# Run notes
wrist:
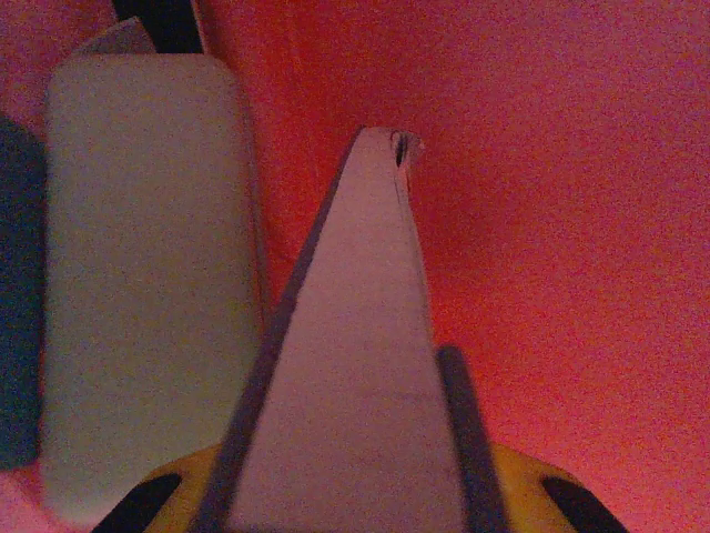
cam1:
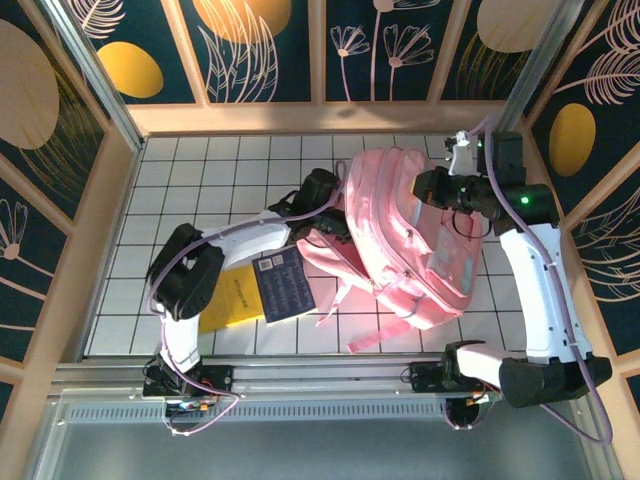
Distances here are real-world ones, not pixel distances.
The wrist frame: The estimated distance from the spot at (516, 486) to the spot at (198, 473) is 1.8 in.
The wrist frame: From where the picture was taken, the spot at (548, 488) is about 2.4 in away.
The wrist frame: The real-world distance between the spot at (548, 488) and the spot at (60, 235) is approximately 5.8 in.
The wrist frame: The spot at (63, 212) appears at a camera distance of 5.4 in.
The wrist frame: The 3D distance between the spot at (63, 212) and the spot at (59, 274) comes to 0.8 in.
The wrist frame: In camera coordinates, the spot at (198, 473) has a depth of 2.5 in.
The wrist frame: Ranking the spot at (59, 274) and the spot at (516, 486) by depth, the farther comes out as the spot at (59, 274).
